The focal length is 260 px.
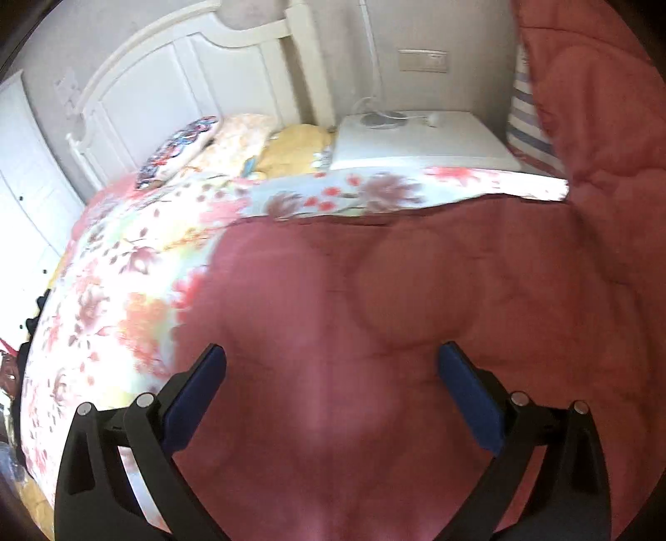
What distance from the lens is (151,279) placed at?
246mm

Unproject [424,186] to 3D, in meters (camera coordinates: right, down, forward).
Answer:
(0.106, -0.102, 0.270)

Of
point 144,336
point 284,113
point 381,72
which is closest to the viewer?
point 144,336

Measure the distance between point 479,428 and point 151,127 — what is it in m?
1.397

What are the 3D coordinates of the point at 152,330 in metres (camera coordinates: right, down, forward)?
(-0.185, 0.057, 0.216)

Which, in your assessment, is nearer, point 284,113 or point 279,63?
point 279,63

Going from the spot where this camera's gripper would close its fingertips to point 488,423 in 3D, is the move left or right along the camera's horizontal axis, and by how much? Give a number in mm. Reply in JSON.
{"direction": "right", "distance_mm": 51}

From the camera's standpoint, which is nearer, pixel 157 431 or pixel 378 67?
pixel 157 431

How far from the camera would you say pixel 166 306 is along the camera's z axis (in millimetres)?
234

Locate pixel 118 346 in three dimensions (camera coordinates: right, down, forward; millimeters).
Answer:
(-226, 75, 197)

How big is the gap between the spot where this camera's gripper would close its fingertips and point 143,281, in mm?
246

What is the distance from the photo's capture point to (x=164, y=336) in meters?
0.214

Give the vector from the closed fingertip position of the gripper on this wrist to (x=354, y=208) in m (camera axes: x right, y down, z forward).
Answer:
(0.025, -0.106, 0.136)

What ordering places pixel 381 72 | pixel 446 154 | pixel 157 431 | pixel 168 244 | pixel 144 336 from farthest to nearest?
pixel 381 72 > pixel 446 154 > pixel 168 244 > pixel 144 336 > pixel 157 431

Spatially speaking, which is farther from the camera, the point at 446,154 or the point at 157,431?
the point at 446,154

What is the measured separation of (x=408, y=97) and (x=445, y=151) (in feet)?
1.157

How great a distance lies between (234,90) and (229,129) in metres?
0.193

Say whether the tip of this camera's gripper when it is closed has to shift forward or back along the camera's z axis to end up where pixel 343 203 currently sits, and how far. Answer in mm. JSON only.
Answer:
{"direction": "forward", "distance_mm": 144}

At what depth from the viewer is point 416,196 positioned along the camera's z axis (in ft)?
0.860

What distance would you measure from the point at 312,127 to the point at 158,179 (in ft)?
1.801

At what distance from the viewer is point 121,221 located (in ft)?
0.950

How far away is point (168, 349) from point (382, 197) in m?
0.272

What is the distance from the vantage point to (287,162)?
68.0 centimetres

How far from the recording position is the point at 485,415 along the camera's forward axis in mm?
65

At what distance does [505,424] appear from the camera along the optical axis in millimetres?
55

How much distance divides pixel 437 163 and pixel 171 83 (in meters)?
1.059

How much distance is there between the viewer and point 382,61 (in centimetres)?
64.4
